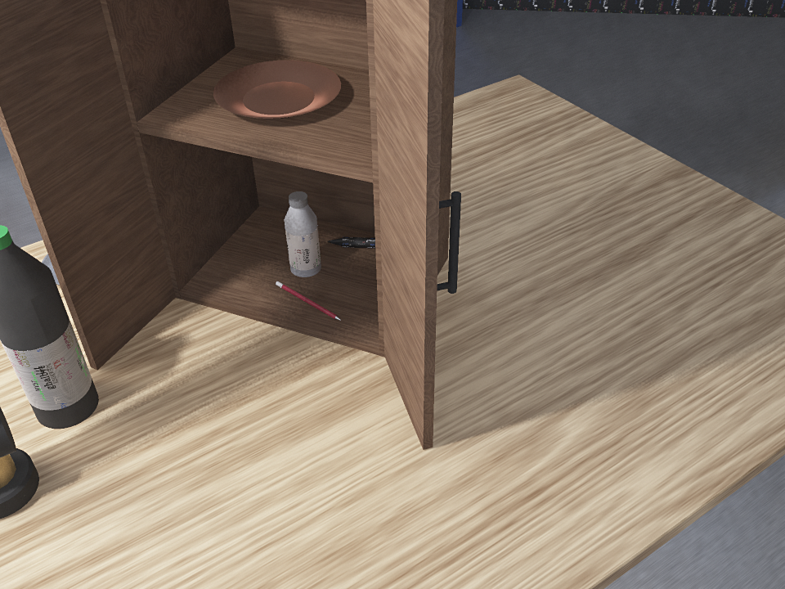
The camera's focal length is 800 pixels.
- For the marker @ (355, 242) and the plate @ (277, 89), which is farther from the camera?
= marker
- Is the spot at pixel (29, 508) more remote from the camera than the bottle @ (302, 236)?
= No.
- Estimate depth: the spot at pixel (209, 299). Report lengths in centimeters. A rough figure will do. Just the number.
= 131
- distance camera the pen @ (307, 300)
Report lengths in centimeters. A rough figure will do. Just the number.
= 130
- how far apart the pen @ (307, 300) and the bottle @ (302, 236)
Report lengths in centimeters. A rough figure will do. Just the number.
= 10
